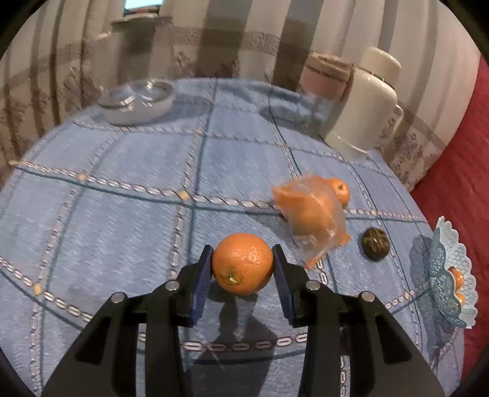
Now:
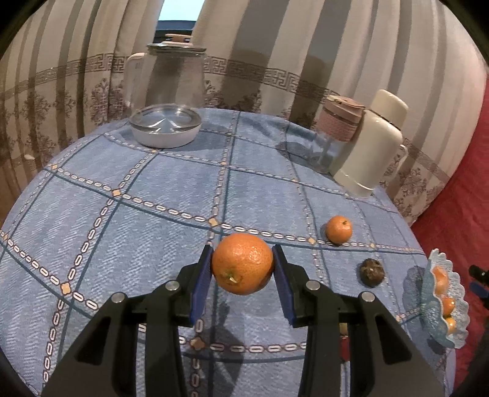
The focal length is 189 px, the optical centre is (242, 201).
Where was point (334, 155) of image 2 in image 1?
[324, 117]
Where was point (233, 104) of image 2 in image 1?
[211, 73]
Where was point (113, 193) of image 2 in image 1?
[79, 178]
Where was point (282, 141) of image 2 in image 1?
[265, 106]
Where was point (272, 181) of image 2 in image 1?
[254, 146]
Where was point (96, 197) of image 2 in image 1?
[61, 185]
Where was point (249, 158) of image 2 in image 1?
[228, 124]
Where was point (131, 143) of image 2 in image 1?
[101, 124]
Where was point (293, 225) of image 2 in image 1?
hidden
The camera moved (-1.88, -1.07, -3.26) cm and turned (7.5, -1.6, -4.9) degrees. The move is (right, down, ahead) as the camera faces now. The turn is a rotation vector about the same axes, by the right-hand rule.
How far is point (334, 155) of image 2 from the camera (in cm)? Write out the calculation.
Same point in image 1: (324, 117)
Lens distortion: too large to triangulate
Depth by eye ~ 39.1 cm
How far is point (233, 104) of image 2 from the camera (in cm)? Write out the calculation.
Same point in image 1: (211, 73)
Lens distortion: too large to triangulate
Depth by eye ~ 49.7 cm
